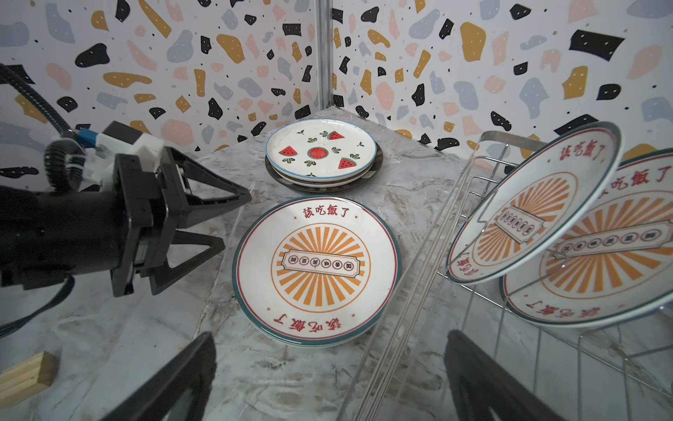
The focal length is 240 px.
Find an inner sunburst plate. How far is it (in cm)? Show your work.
Position in the image: (316, 271)
Edges: (277, 338), (352, 201)
Size in pixels = √((352 - 277)² + (338 - 201)²) = 156 px
Real size ≈ 19.1 cm
Depth = focal length × real size / size in pixels = 240 × 19.1 / 156 = 29.4 cm
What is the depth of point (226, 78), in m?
0.531
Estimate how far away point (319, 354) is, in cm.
23.6
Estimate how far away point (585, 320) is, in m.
0.163
